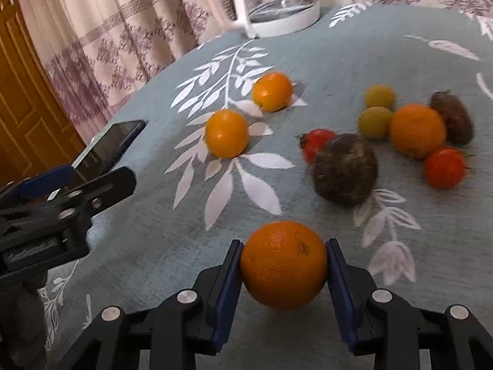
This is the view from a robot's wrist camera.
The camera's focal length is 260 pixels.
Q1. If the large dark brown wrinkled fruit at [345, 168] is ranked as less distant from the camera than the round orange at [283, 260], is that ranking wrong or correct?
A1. wrong

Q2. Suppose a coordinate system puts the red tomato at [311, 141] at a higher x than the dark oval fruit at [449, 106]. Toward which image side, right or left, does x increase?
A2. left

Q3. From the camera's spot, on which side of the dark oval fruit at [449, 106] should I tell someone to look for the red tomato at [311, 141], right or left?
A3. left

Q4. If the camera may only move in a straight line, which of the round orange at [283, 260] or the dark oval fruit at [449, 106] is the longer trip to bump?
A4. the dark oval fruit

